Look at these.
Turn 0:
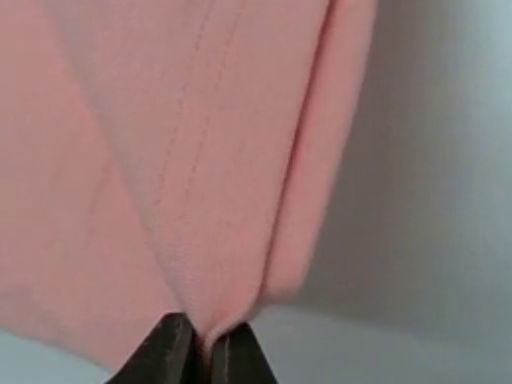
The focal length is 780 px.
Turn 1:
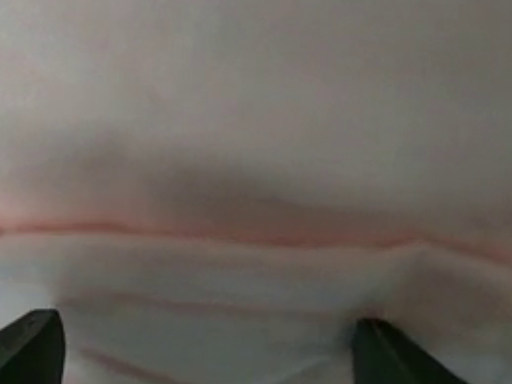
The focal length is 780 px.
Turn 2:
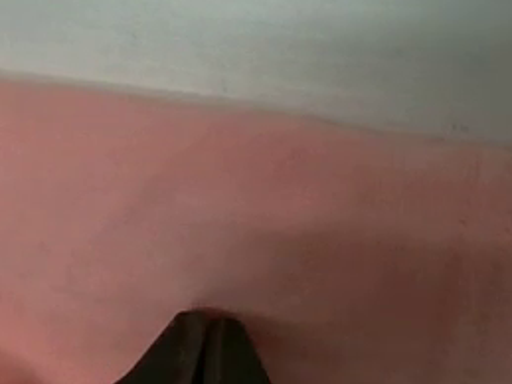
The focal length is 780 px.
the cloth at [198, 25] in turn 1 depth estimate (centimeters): 12.9
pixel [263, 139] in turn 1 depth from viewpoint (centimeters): 13.6
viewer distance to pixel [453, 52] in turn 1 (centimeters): 12.5
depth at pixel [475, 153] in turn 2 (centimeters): 12.5
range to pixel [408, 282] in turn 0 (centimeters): 28.9
